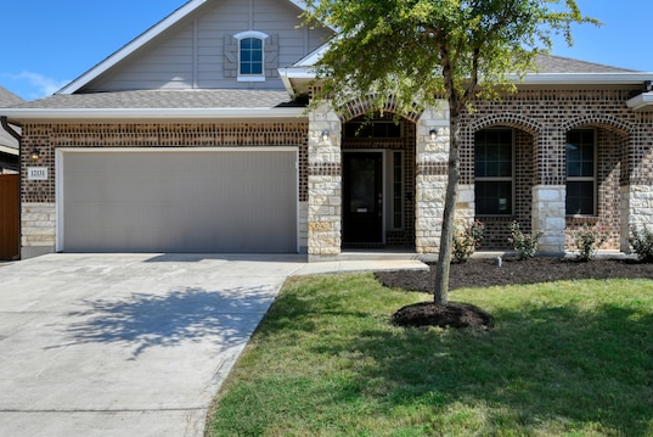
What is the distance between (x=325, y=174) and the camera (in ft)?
32.4

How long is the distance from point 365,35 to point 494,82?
2072 mm

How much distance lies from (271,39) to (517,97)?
21.5ft

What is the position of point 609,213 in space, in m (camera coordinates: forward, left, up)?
(10.80, -6.38, 0.11)

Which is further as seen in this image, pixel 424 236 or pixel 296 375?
pixel 424 236

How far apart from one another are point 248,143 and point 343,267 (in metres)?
4.13

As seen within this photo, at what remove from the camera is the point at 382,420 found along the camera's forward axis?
10.4 ft

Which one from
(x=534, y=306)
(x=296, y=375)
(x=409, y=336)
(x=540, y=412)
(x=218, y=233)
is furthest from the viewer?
(x=218, y=233)

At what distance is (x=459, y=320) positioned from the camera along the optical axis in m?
5.11

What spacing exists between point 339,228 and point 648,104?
652 centimetres

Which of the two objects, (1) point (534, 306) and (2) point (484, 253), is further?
(2) point (484, 253)

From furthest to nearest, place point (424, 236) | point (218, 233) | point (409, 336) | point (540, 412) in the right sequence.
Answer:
point (218, 233) → point (424, 236) → point (409, 336) → point (540, 412)

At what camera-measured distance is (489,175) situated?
11093mm

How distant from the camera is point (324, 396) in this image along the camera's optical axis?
3.59m

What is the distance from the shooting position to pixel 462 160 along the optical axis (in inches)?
382

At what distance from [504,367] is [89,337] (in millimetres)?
4237

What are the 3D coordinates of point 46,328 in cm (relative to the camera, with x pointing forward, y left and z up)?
(576, 320, -125)

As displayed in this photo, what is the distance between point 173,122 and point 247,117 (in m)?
1.79

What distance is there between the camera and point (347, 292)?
276 inches

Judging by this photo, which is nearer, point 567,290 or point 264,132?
point 567,290

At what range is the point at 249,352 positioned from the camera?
15.6 ft

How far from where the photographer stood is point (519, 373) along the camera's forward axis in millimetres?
3896

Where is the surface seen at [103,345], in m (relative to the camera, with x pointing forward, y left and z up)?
(5.14, 2.28, -1.30)
